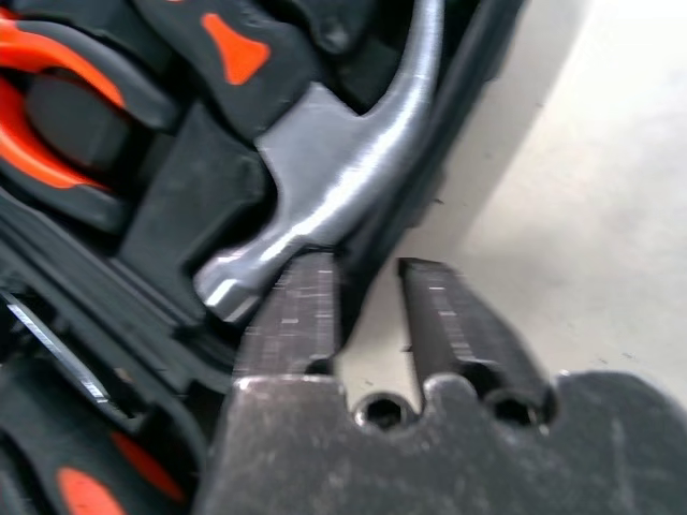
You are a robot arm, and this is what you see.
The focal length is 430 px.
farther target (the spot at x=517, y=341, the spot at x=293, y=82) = the spot at x=293, y=82
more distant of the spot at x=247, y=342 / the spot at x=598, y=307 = the spot at x=598, y=307
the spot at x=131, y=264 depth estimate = 12 cm
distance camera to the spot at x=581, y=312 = 12 cm
